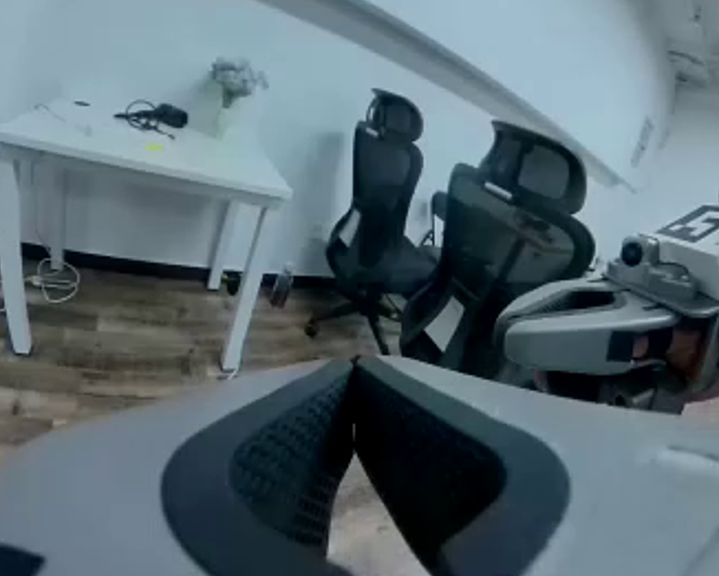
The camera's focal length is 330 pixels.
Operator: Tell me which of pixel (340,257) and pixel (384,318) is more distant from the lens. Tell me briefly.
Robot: My answer is pixel (384,318).
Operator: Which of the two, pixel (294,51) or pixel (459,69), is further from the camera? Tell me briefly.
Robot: Pixel (459,69) is the farther one.
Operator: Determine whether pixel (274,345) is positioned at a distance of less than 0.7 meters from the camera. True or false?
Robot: False
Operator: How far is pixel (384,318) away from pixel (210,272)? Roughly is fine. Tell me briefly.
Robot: ~1.0 meters
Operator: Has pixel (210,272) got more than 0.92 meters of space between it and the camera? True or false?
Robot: True
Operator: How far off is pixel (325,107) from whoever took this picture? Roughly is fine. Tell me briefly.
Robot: The depth is 1.4 meters.
